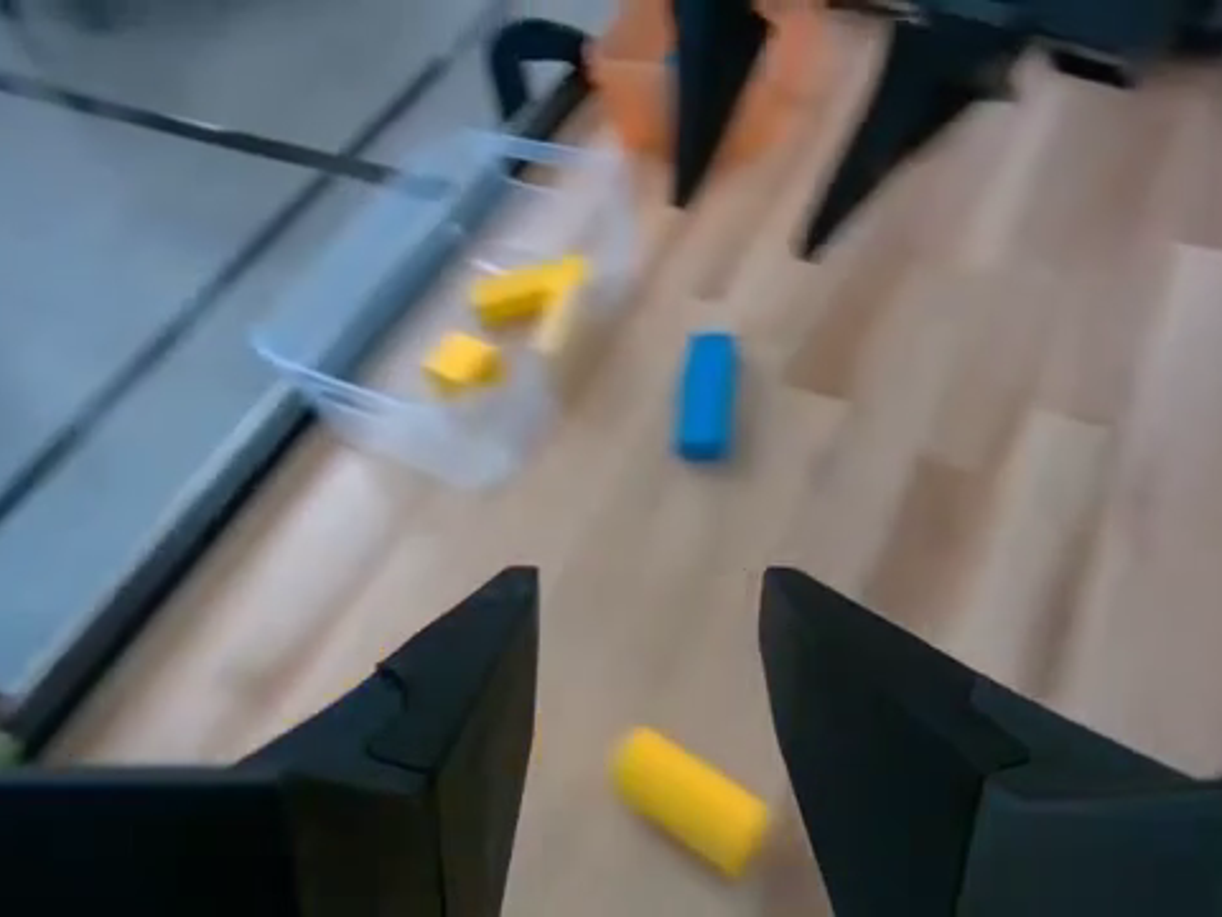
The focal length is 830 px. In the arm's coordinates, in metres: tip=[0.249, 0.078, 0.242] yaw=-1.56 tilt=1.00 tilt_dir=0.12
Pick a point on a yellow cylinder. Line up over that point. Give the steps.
Yellow cylinder: at (675, 790)
Going straight down, the gripper lands at: (735, 911)
Gap right in the image ≈ -0.018 m
Gap up in the image ≈ 0.038 m
Image right, in the arm's axes = (cos(yaw), sin(yaw)) = (cos(-1.56), sin(-1.56)) = (0.011, -1.000)
Image up, in the arm's axes = (-sin(yaw), cos(yaw)) = (1.000, 0.011)
Move = gap right × image right + gap up × image up = -0.018 × (0.011, -1.000) + 0.038 × (1.000, 0.011) = (0.038, 0.018) m
New position = tip + move = (0.249, 0.078) + (0.038, 0.018) = (0.287, 0.096) m
Distance to move = √(0.038² + 0.018²) = 0.042 m
Lined up to begin with (within 0.02 m)? 0.042 ≥ 0.02, so no
